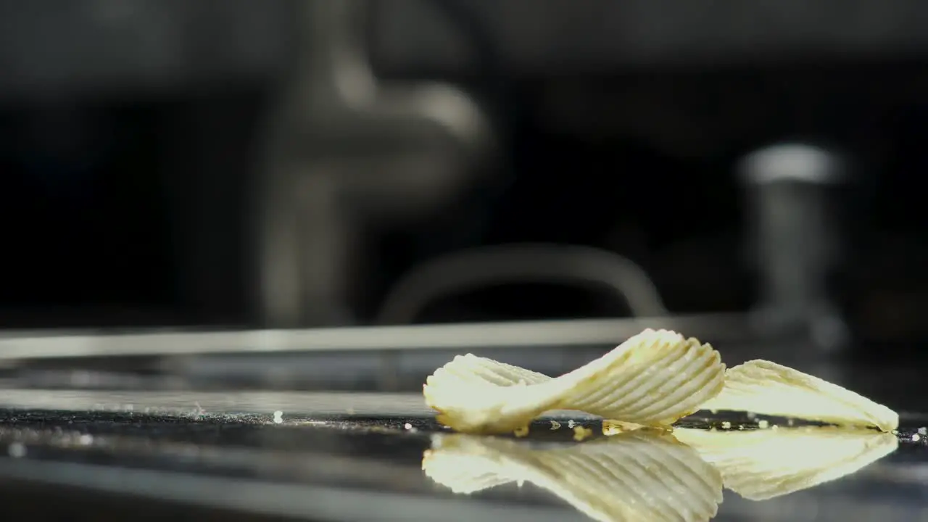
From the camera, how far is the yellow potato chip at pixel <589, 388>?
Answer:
10.1 inches.
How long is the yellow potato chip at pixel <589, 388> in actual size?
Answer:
2.0 inches.
